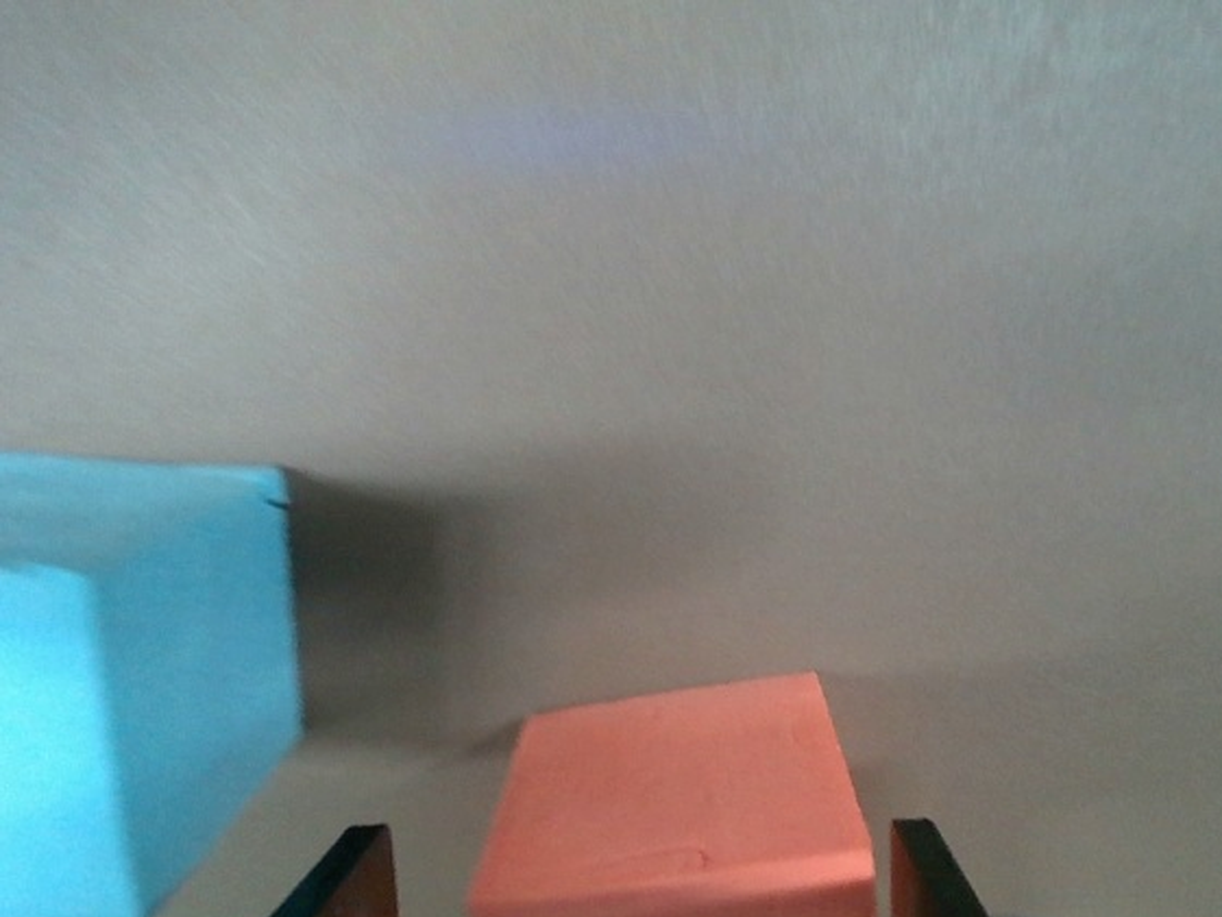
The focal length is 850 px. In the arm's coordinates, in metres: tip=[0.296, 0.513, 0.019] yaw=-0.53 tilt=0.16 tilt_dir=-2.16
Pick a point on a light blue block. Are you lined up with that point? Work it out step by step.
Light blue block: pixel (147, 619)
Spot straight below the gripper: (646, 832)
Error right in the image ≈ -0.069 m
Error up in the image ≈ 0.057 m
Image right, in the arm's axes = (cos(yaw), sin(yaw)) = (cos(-0.53), sin(-0.53)) = (0.863, -0.506)
Image up, in the arm's axes = (-sin(yaw), cos(yaw)) = (0.506, 0.863)
Move = error right × image right + error up × image up = -0.069 × (0.863, -0.506) + 0.057 × (0.506, 0.863) = (-0.031, 0.084) m
Goal = tip + move = (0.296, 0.513) + (-0.031, 0.084) = (0.265, 0.597) m
Length of the move = √((-0.031)² + 0.084²) = 0.090 m
Lined up (within 0.02 m)? 0.090 ≥ 0.02, so no
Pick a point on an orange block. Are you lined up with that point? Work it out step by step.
Orange block: pixel (676, 887)
Spot straight below the gripper: (646, 832)
Error right in the image ≈ 0.008 m
Error up in the image ≈ 0.021 m (measured in the arm's xy plane; from this camera angle, the point appears below the landing spot)
Image right, in the arm's axes = (cos(yaw), sin(yaw)) = (cos(-0.53), sin(-0.53)) = (0.863, -0.506)
Image up, in the arm's axes = (-sin(yaw), cos(yaw)) = (0.506, 0.863)
Move = error right × image right + error up × image up = 0.008 × (0.863, -0.506) + 0.021 × (0.506, 0.863) = (0.018, 0.014) m
Goal = tip + move = (0.296, 0.513) + (0.018, 0.014) = (0.314, 0.527) m
Length of the move = √(0.018² + 0.014²) = 0.023 m
Lined up (within 0.02 m)? 0.023 ≥ 0.02, so no
